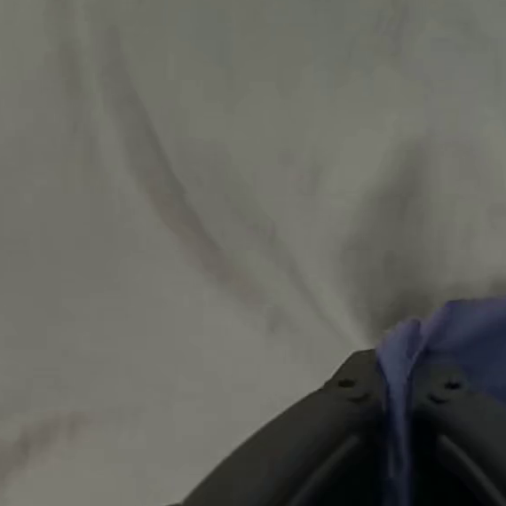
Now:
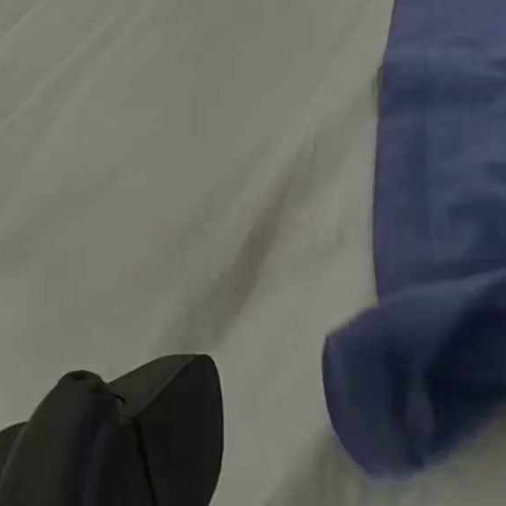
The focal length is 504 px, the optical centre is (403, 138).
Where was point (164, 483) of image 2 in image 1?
on the gripper
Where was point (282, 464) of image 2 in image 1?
out of view
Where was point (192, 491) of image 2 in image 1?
on the gripper
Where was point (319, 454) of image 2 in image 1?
out of view
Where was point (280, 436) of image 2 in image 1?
out of view
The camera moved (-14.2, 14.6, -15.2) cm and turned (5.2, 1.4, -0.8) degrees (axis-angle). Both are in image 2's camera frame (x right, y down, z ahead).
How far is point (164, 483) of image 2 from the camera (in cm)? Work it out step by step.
Match in image 1: it moves with the camera, so can't triangulate
Depth by eye ≈ 7.2 cm
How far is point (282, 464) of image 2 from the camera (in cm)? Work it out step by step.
Match in image 1: out of view, so can't triangulate
Depth by eye ≈ 13.1 cm
